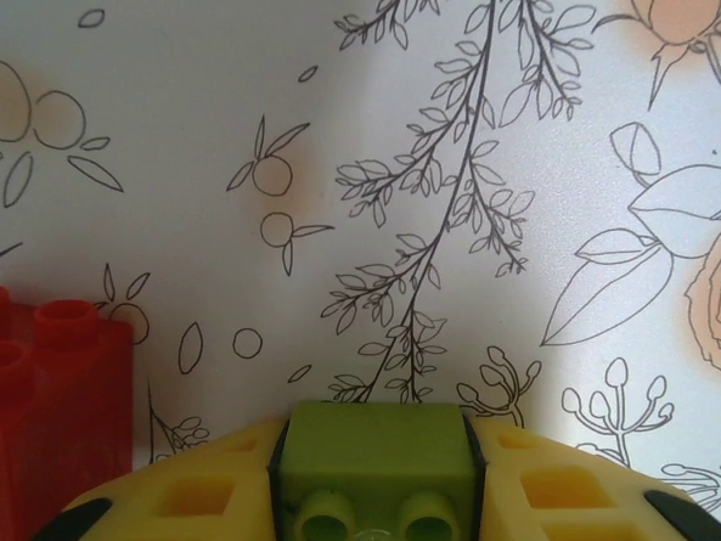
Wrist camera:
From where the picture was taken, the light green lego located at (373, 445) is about 79 mm away.
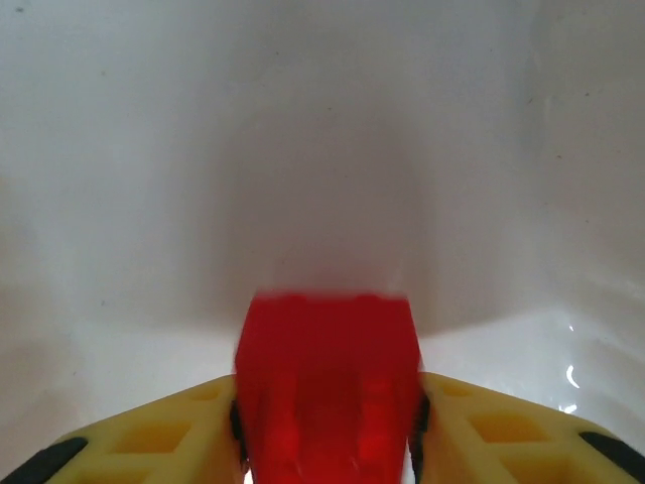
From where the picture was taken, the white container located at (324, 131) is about 93 mm away.
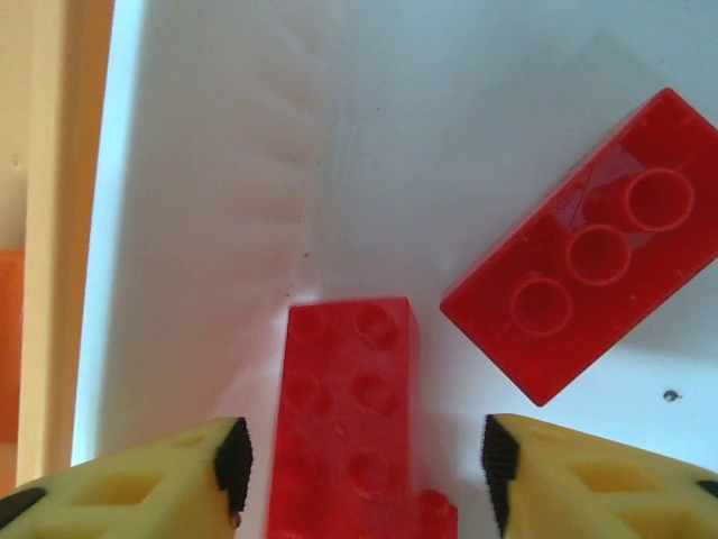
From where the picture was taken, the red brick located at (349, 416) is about 97 mm away.
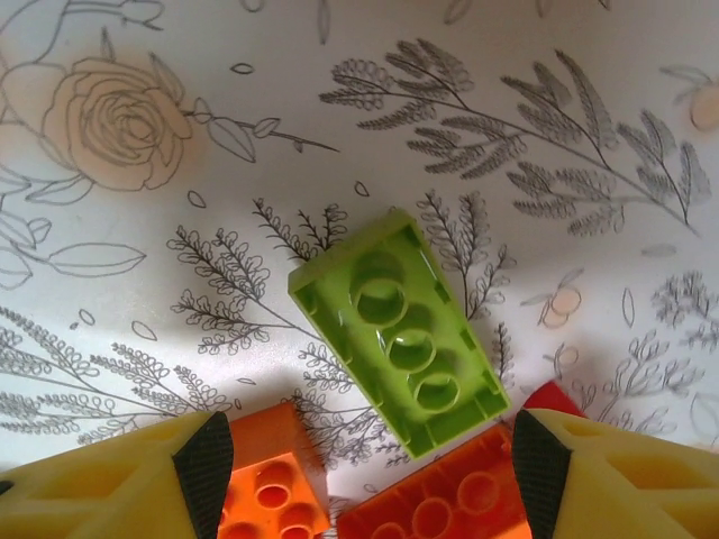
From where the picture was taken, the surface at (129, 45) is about 85 mm away.
